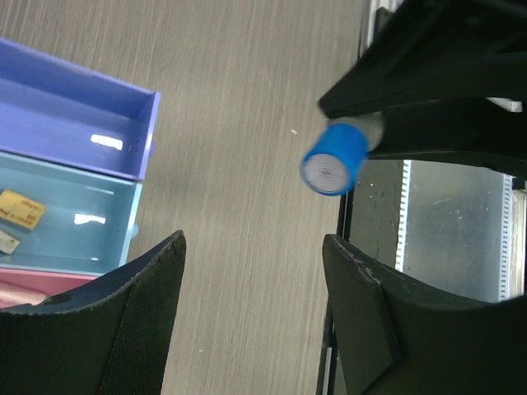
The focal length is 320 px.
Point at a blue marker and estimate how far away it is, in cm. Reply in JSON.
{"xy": [332, 164], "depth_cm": 15.3}
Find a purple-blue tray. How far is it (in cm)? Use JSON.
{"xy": [70, 115], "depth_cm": 29.0}
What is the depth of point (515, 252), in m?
0.731
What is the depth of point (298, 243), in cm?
42.1
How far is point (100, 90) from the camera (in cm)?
26.5
